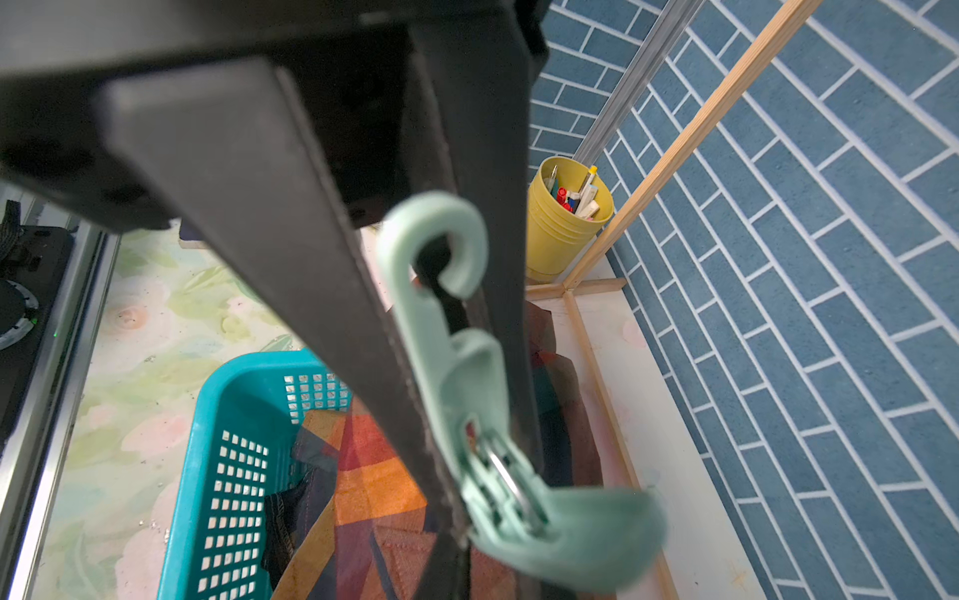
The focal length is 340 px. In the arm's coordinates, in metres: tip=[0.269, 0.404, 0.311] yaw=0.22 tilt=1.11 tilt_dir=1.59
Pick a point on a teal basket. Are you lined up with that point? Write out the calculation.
Teal basket: at (257, 394)
Going straight down, the gripper lands at: (367, 541)
Error right in the image: about -0.114 m
Error up in the image: about 0.089 m
Image right, in the arm's axes = (cos(yaw), sin(yaw)) = (cos(0.22), sin(0.22)) = (0.976, 0.218)
Image up, in the arm's axes = (-sin(yaw), cos(yaw)) = (-0.218, 0.976)
Move = error right * image right + error up * image up = -0.114 * (0.976, 0.218) + 0.089 * (-0.218, 0.976) = (-0.131, 0.062) m
New position = tip + move = (0.269, 0.404) + (-0.131, 0.062) = (0.138, 0.466) m
Length of the move = sqrt((-0.131)^2 + 0.062^2) = 0.145 m
Lined up (within 0.02 m)? 0.145 >= 0.02, so no
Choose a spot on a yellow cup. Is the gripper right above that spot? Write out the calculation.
Yellow cup: at (557, 232)
Going straight down, the gripper lands at: (367, 541)
Error right in the image: about 0.163 m
Error up in the image: about 0.322 m
Image right, in the arm's axes = (cos(yaw), sin(yaw)) = (cos(0.22), sin(0.22)) = (0.976, 0.218)
Image up, in the arm's axes = (-sin(yaw), cos(yaw)) = (-0.218, 0.976)
Move = error right * image right + error up * image up = 0.163 * (0.976, 0.218) + 0.322 * (-0.218, 0.976) = (0.089, 0.350) m
New position = tip + move = (0.269, 0.404) + (0.089, 0.350) = (0.358, 0.754) m
Length of the move = sqrt(0.089^2 + 0.350^2) = 0.361 m
Lined up (within 0.02 m)? 0.361 >= 0.02, so no
